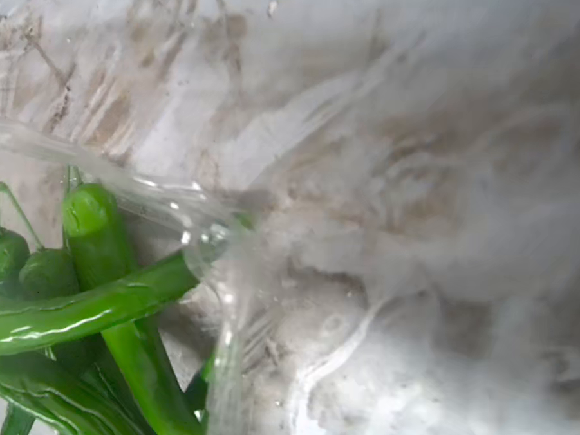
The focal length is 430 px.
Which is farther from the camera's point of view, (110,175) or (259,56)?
(110,175)

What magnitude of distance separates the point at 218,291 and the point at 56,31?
12.2 cm

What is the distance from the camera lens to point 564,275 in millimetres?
122

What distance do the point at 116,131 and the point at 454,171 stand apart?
0.114 m

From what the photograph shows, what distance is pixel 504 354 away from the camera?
0.127m

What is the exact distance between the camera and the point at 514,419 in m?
0.128

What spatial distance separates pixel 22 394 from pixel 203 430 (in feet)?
0.201

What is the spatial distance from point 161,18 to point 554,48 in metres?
0.110

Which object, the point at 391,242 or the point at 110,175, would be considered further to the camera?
the point at 110,175

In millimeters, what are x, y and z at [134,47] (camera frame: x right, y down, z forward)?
(-58, -59, 155)

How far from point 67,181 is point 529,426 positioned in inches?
6.85

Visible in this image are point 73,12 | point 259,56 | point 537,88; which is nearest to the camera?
point 537,88

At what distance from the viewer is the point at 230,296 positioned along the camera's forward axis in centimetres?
15.2

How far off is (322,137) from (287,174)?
0.014 meters

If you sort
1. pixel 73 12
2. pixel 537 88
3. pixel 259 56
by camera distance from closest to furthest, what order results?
pixel 537 88
pixel 259 56
pixel 73 12

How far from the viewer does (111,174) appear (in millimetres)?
164

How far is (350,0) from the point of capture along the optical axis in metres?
0.130

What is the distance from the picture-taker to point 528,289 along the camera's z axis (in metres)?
0.124

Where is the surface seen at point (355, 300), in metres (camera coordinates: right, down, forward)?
(0.018, 0.023, 0.138)

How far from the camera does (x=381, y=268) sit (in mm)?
135

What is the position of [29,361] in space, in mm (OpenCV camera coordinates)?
(-85, 44, 124)

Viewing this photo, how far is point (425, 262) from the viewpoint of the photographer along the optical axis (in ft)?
0.429
